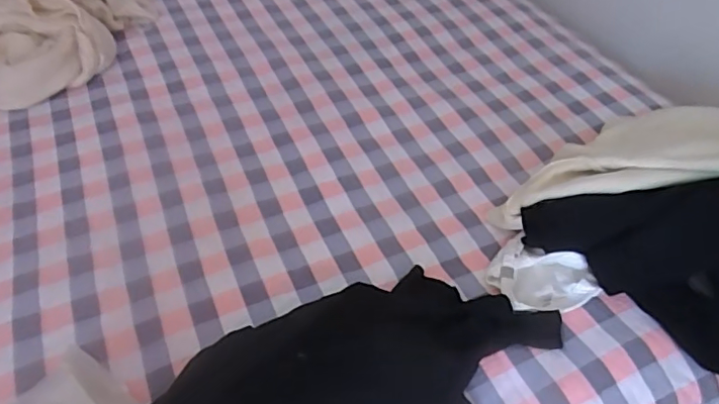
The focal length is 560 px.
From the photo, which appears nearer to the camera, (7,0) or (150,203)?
(150,203)

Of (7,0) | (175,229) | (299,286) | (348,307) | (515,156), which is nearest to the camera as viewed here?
(348,307)

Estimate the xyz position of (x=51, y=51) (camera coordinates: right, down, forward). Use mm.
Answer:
(-648, -319, 1244)

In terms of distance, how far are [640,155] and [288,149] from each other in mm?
638

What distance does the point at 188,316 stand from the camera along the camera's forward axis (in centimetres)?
83.9

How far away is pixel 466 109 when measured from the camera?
3.908 feet

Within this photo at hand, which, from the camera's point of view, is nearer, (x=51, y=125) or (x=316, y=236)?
(x=316, y=236)

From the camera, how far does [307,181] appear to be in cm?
105.4

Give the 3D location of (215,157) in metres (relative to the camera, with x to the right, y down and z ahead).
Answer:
(-0.269, -0.085, 1.092)

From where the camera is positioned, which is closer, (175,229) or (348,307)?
(348,307)

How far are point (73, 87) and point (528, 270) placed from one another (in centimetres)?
101.1

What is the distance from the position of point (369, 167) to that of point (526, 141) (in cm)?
32.4

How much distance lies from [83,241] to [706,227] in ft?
3.151

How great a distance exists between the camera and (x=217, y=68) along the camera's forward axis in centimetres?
132.3

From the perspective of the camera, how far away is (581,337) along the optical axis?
31.31 inches

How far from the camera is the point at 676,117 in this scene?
38.83 inches

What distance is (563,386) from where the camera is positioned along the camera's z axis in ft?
2.428

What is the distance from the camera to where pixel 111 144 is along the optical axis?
1.134 metres

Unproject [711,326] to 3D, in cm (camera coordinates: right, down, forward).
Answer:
(52.2, 18.5, 79.7)

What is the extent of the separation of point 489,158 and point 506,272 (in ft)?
0.965

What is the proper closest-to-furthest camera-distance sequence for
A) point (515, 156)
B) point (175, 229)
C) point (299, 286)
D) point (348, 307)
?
point (348, 307), point (299, 286), point (175, 229), point (515, 156)

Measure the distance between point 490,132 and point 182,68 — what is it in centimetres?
71.1

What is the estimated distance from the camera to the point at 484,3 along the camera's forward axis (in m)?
1.511
